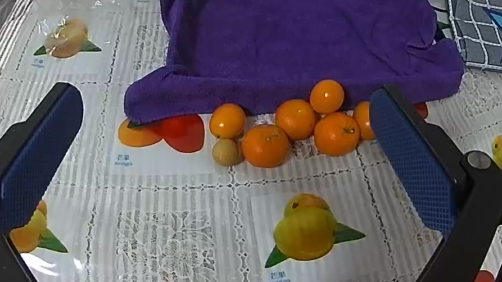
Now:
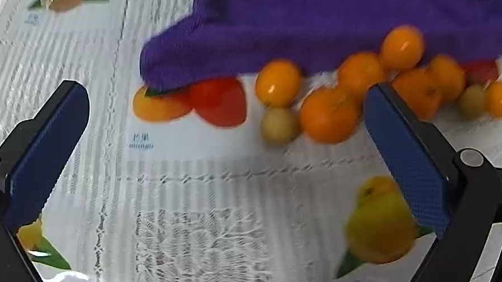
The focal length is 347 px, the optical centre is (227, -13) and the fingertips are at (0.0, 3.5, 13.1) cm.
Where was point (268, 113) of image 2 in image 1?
[218, 142]
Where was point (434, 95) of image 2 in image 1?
[353, 133]
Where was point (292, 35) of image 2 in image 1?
[241, 84]
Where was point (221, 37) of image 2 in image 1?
[185, 84]
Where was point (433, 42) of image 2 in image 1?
[361, 90]
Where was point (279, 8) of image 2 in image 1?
[235, 61]
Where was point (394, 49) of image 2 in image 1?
[319, 97]
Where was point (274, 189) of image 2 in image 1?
[221, 198]
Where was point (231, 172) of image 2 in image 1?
[189, 185]
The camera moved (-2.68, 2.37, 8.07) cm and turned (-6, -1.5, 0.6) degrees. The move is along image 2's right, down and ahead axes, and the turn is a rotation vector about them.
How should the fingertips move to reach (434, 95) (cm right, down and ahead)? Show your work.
Same point in image 1: (353, 133)
Lens distortion: too large to triangulate
Estimated depth ≈ 20.6 cm
Right of the camera ≈ 14.7 cm
Down from the camera ≈ 7.7 cm
Offset = (right, down, depth) - fingertips = (14.7, 7.7, 20.6) - (0.0, 3.5, 13.1) = (14.7, 4.2, 7.5) cm
Would closing now pinch that exact spot? no
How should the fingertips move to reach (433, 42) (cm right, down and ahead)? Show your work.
Same point in image 1: (361, 90)
Lens distortion: too large to triangulate
Estimated depth ≈ 24.8 cm
Right of the camera ≈ 17.1 cm
Down from the camera ≈ 4.6 cm
Offset = (right, down, depth) - fingertips = (17.1, 4.6, 24.8) - (0.0, 3.5, 13.1) = (17.1, 1.1, 11.7) cm
Would closing now pinch that exact spot? no
